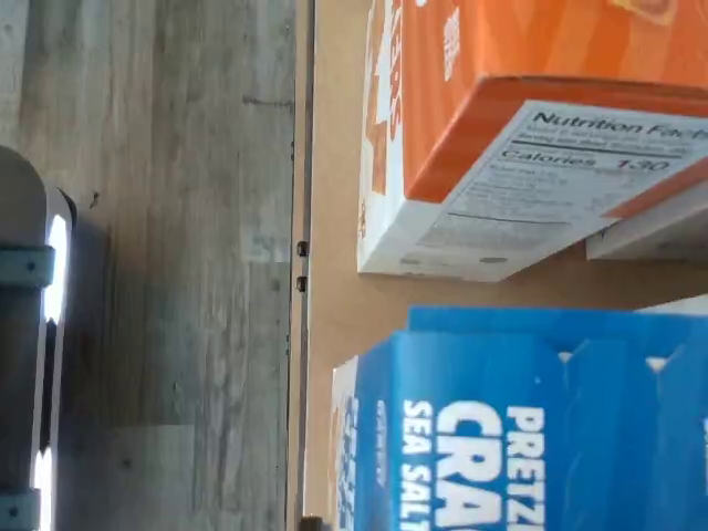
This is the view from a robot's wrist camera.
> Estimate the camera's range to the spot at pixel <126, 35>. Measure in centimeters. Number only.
109.3
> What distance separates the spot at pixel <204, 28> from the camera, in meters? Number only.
1.113
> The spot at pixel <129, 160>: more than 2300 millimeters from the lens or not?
No
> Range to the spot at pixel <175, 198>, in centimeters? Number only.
105.6
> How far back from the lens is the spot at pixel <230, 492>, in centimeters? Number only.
98.7
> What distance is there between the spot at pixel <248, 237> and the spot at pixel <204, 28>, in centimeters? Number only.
36.2
